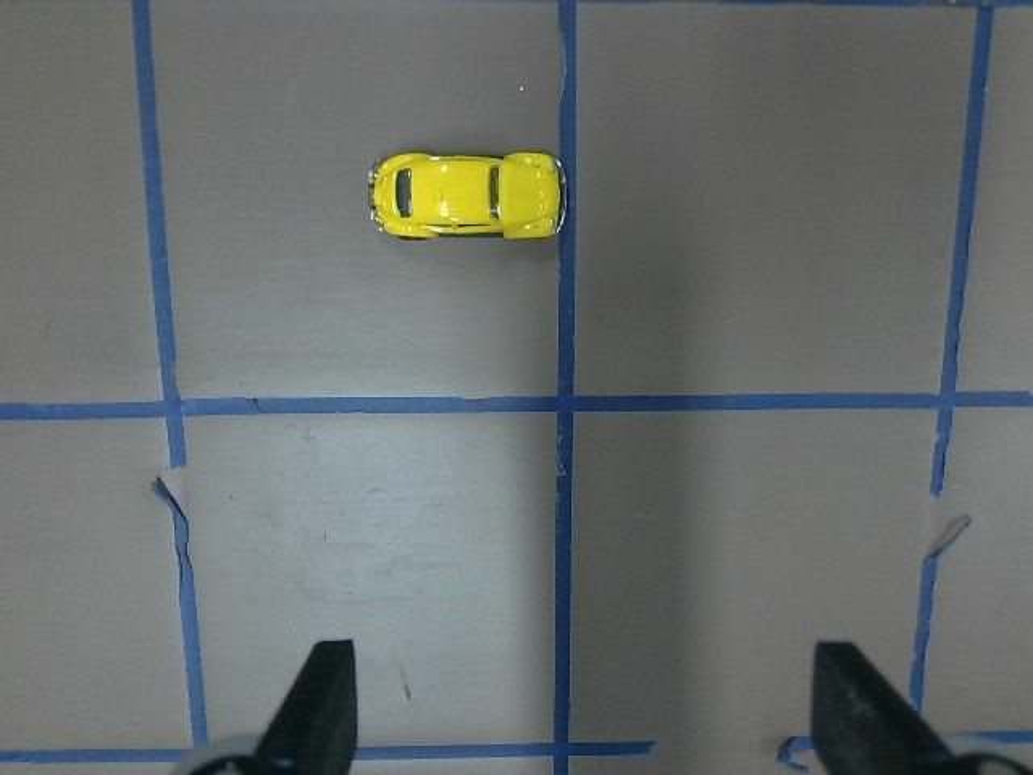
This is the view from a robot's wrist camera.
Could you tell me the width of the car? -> A grasp on the car requires a jaw opening of about 4.4 centimetres.
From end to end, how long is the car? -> The maximum extent of the car is roughly 11.5 centimetres.
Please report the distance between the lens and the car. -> The car appears at a camera distance of 41.4 centimetres.
